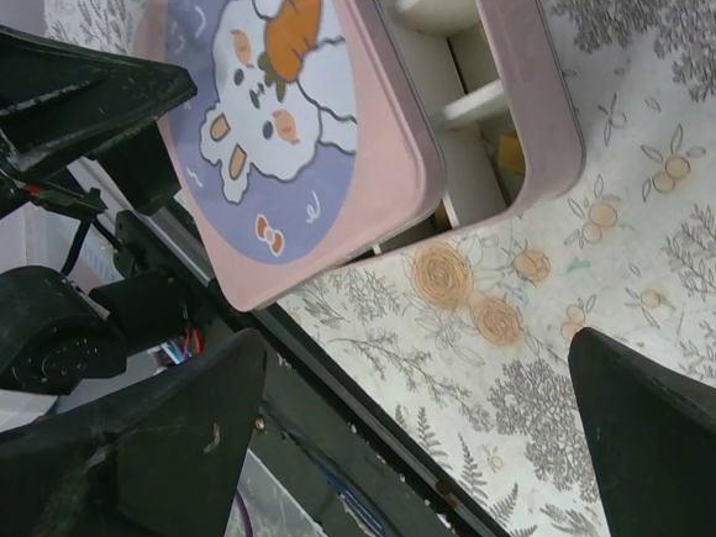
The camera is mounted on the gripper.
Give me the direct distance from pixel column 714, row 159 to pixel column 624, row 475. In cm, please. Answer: 15
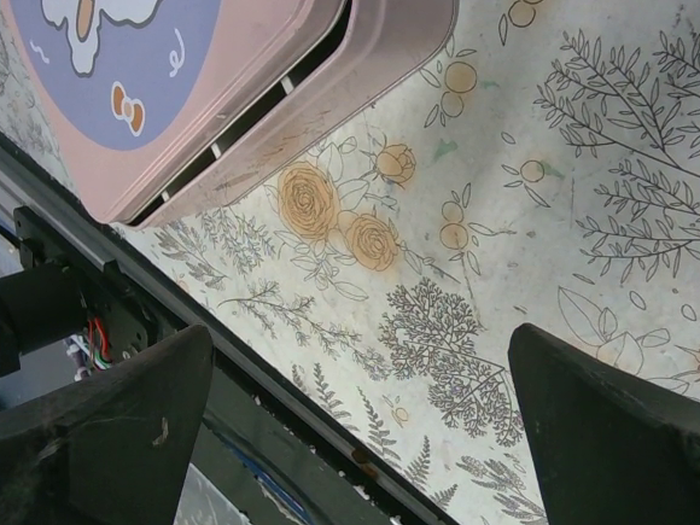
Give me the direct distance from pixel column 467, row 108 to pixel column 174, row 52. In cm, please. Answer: 11
